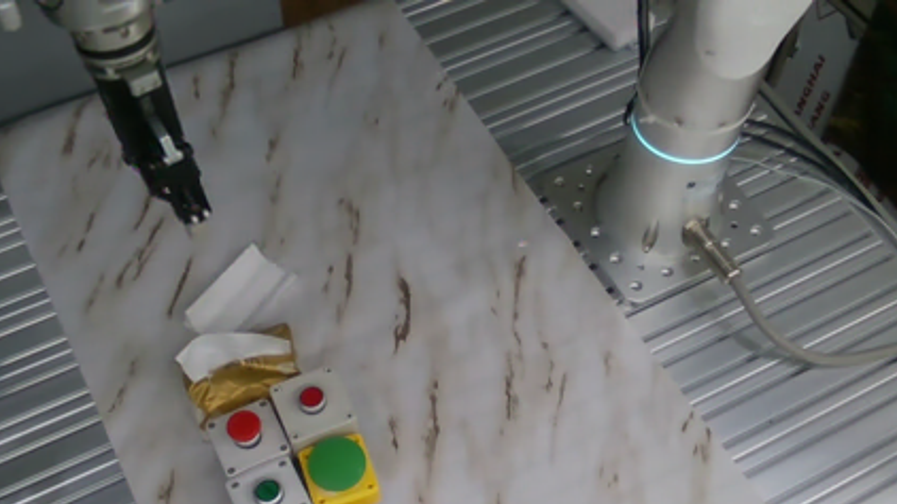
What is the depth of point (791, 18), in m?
0.93
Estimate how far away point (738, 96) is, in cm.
101.4
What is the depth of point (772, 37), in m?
0.95
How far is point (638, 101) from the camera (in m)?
1.08
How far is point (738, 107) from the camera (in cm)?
103.2
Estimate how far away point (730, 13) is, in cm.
90.0
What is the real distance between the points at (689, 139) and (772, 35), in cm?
14.6
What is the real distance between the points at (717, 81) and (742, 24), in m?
0.08
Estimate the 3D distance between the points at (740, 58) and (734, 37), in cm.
3.7
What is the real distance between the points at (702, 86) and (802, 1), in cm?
12.1
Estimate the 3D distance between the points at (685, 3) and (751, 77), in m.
0.12
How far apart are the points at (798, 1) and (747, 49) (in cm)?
6.2
